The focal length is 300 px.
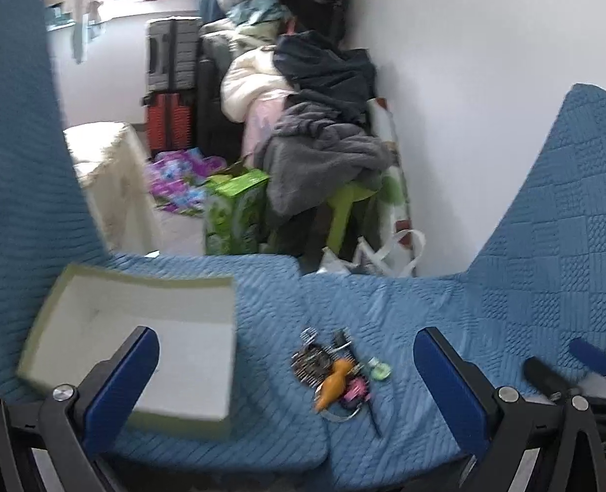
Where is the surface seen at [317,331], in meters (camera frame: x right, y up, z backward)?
(0.023, -0.129, -0.443)

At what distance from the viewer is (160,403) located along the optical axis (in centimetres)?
31.1

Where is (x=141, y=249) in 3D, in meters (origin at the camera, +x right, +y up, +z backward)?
(-0.497, -0.013, -0.841)

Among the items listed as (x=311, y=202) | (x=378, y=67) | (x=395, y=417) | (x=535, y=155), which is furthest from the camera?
(x=378, y=67)

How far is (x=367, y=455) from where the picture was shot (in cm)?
30.5

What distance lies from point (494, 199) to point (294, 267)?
0.495 meters

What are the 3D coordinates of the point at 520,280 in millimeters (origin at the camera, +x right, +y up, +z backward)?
(405, -65, -453)

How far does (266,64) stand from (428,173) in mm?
745

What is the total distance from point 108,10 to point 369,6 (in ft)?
4.884

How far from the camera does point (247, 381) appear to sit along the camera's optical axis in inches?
14.38

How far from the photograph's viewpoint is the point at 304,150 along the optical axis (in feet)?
2.546

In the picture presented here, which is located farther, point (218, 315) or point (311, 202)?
point (311, 202)

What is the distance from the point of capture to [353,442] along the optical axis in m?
0.318

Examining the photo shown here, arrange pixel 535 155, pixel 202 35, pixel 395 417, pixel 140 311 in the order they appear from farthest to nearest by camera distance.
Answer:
pixel 202 35
pixel 535 155
pixel 140 311
pixel 395 417

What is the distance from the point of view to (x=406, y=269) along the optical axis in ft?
2.431

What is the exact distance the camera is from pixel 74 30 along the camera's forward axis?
887mm

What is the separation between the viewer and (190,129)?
1.453 metres

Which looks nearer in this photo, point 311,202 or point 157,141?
point 311,202

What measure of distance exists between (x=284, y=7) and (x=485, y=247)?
1.348 m

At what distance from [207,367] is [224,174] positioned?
0.640 meters

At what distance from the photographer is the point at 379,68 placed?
1.037 m

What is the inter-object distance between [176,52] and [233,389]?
1.488 meters

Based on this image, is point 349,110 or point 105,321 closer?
point 105,321
